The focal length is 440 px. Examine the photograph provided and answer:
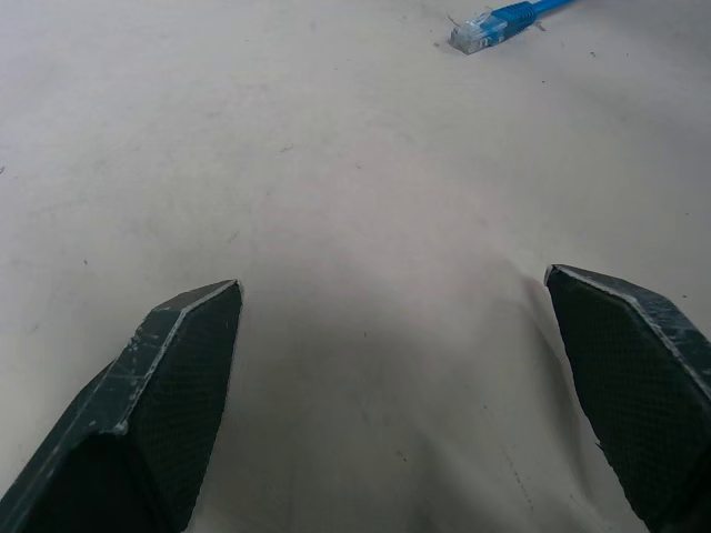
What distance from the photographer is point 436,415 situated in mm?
91

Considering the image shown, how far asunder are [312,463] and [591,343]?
0.191 feet

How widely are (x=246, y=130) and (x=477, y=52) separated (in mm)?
96

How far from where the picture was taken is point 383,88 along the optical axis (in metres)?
0.154

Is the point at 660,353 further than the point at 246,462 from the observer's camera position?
No

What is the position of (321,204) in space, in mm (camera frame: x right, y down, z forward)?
(-10, -18, 125)

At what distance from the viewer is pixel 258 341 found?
10.3 centimetres

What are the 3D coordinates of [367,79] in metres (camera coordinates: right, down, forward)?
(0.004, -0.068, 0.157)

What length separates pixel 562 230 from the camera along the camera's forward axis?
122 millimetres

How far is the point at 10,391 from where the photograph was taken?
0.305 feet

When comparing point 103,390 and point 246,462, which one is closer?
point 103,390

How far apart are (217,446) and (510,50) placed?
17.3 cm

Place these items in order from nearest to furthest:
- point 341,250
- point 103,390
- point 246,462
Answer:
point 103,390
point 246,462
point 341,250

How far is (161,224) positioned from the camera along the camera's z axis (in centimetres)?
11.9

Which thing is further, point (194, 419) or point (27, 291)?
point (27, 291)

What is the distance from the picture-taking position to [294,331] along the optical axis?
0.104 metres

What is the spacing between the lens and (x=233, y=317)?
0.292ft

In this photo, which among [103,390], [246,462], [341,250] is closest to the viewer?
[103,390]

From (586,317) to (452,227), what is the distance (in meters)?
0.047

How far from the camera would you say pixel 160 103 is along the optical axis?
145 mm

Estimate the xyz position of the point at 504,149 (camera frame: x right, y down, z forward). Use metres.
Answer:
(0.048, -0.038, 0.139)

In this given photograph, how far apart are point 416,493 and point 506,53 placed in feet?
0.527

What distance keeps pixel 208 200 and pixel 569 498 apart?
113mm
